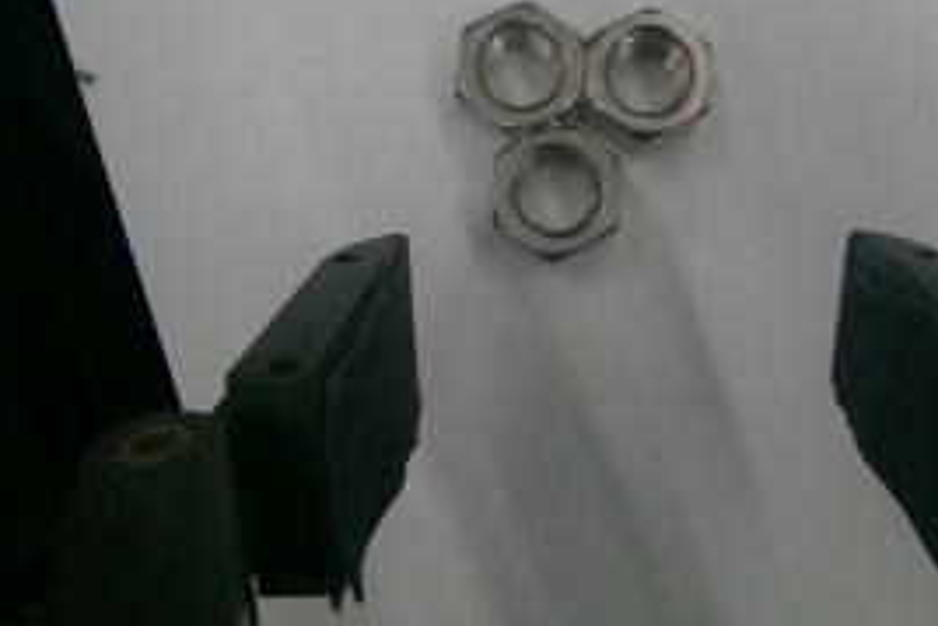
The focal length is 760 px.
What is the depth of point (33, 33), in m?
0.136
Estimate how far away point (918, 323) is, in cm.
7.9
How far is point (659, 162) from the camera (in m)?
0.136
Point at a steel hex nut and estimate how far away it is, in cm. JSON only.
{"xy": [649, 36], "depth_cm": 13.0}
